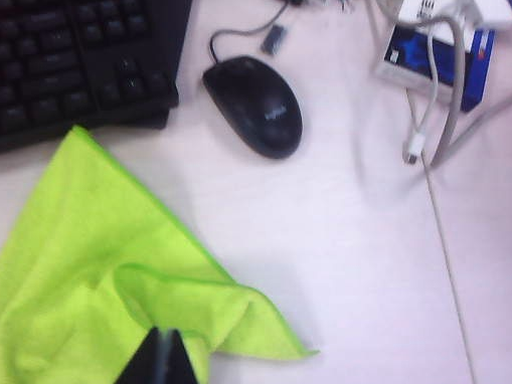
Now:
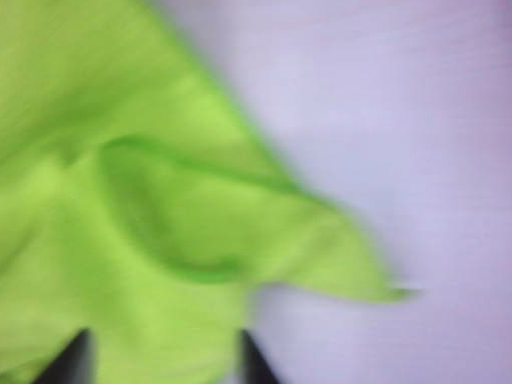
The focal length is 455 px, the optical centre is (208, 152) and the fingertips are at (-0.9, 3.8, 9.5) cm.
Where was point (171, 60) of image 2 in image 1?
[157, 215]
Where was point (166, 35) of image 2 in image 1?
[153, 201]
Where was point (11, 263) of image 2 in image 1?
[60, 350]
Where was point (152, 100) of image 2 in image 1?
[146, 240]
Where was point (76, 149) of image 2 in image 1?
[100, 276]
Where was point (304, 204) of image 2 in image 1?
[236, 290]
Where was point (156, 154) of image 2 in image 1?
[149, 272]
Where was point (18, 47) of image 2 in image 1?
[70, 216]
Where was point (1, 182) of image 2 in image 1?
[55, 301]
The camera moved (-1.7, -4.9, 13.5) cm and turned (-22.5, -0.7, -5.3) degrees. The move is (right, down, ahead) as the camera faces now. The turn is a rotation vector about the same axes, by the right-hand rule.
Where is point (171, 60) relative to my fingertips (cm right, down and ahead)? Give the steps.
In image 1: (157, 215)
Lens distortion: small
Without the rotation = (157, 215) rotated by (22.5, 0.7, 5.3) degrees = (164, 29)
Shift in y = 29 - 60 = -31 px
Pixels from centre = 29 - 152 = -123 px
Depth = (focal length · move down - pixels from centre · move ahead) / shift = (455 · (-4.9) - (-123) · 13.5) / (-31) = (-2229.5 - (-1660.5)) / (-31) = -569 / (-31) = 18.4 cm
Right of the camera = (x - centre x) · depth / focal length = (171 - 208) · 18.4 / 455 = -1.5 cm
Down from the camera = (y - centre y) · depth / focal length = (60 - 152) · 18.4 / 455 = -3.7 cm
Offset = (right, down, depth) - fingertips = (-1.5, -3.7, 18.4) - (-0.9, 3.8, 9.5) = (-0.6, -7.5, 8.9) cm
Is that point where the fingertips would close? no
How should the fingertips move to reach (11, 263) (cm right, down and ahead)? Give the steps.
In image 1: (60, 350)
Lens distortion: small
Without the rotation = (60, 350) rotated by (22.5, 0.7, 5.3) degrees = (69, 147)
Shift in y = 147 - 263 = -116 px
Pixels from centre = 147 - 152 = -5 px
Depth = (focal length · move down - pixels from centre · move ahead) / shift = (455 · (-4.9) - (-5) · 13.5) / (-116) = (-2229.5 - (-67.5)) / (-116) = -2162 / (-116) = 18.6 cm
Right of the camera = (x - centre x) · depth / focal length = (11 - 208) · 18.6 / 455 = -8.1 cm
Down from the camera = (y - centre y) · depth / focal length = (263 - 152) · 18.6 / 455 = 4.5 cm
Offset = (right, down, depth) - fingertips = (-8.1, 4.5, 18.6) - (-0.9, 3.8, 9.5) = (-7.2, 0.7, 9.1) cm
Is that point where the fingertips would close? no
